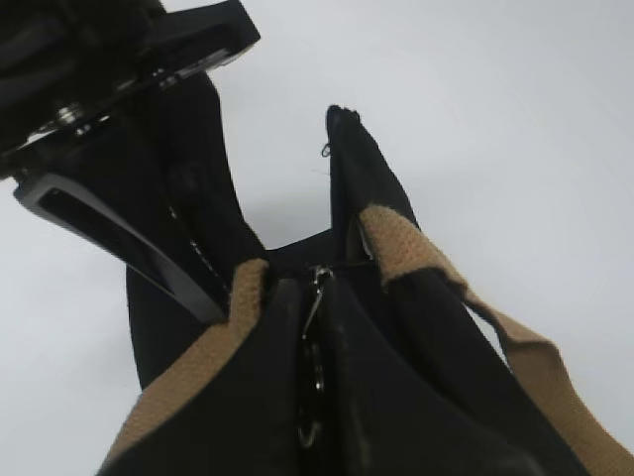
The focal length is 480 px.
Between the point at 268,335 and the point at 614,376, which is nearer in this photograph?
the point at 268,335

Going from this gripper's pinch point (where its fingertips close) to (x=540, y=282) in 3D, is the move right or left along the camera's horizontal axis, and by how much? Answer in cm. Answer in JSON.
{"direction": "right", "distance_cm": 13.1}

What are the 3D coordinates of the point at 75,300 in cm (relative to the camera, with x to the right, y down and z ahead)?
(-13.0, 4.3, 26.1)

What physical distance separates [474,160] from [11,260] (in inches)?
11.33

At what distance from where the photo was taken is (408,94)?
357 millimetres

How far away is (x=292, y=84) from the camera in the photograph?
352 mm

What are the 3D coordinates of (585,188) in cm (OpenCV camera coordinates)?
(17.7, -2.1, 32.6)

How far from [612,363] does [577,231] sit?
82 mm

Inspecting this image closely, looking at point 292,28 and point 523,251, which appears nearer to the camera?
point 523,251

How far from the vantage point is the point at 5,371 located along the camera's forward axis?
0.24 m

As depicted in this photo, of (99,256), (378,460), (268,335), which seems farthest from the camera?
(99,256)

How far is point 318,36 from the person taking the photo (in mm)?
380

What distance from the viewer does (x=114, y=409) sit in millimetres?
236

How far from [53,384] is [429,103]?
0.29m

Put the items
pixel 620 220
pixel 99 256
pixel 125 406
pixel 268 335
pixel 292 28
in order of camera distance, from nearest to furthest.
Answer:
1. pixel 268 335
2. pixel 125 406
3. pixel 99 256
4. pixel 620 220
5. pixel 292 28

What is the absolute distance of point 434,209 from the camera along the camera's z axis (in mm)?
308

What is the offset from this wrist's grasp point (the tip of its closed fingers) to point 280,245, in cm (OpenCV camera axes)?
(-2.1, -1.0, 16.4)

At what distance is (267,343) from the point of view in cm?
8.9

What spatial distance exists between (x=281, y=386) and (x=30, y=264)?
0.25m

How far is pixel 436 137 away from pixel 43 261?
25.6cm

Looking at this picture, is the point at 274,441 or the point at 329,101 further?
the point at 329,101

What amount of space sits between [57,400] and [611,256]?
1.045 ft

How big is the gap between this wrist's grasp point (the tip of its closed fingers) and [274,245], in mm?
166

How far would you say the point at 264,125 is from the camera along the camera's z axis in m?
0.33

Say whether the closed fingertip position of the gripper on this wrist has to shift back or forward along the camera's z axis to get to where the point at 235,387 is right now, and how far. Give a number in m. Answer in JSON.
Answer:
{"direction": "back", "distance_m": 0.046}

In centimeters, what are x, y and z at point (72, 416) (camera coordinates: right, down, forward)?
(-11.7, 9.4, 23.3)

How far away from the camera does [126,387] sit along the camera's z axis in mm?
241
